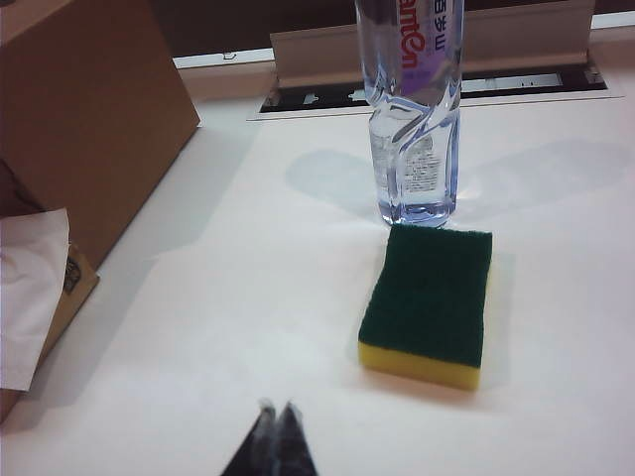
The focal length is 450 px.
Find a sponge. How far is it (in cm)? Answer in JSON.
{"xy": [422, 324], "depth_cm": 26.5}
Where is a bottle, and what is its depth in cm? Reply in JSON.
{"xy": [411, 39], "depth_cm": 24.6}
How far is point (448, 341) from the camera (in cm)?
25.4
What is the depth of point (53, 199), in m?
0.342
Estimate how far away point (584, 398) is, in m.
0.245
